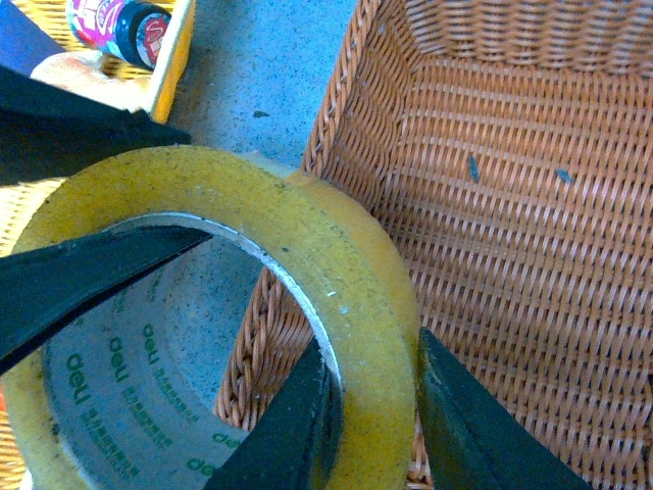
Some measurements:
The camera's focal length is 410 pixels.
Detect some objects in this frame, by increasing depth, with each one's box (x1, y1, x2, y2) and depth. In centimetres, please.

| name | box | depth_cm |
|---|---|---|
| brown wicker basket | [215, 0, 653, 489] | 25.6 |
| yellow plastic basket | [14, 0, 195, 122] | 35.3 |

